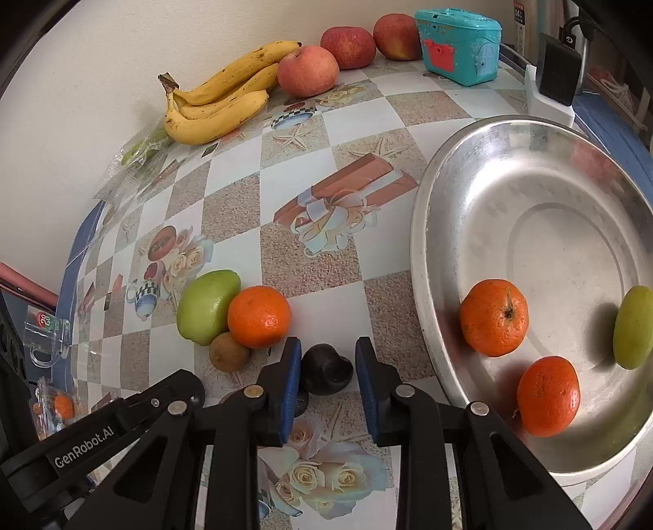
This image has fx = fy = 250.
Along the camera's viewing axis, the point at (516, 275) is 11.5cm out.
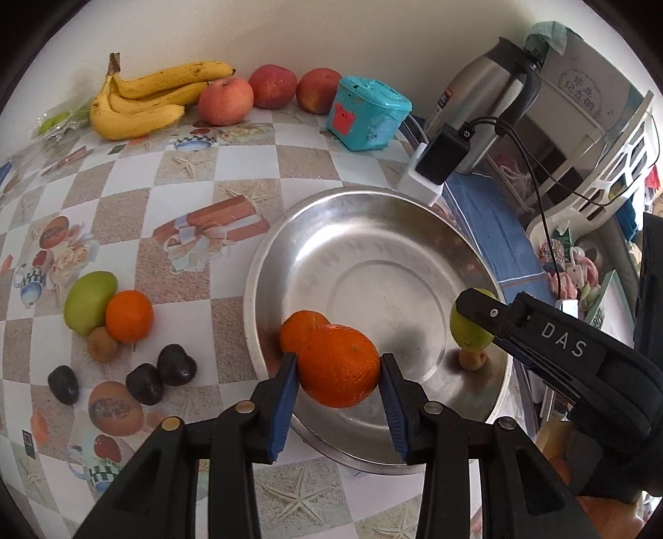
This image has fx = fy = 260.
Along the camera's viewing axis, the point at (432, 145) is 22.7cm out.
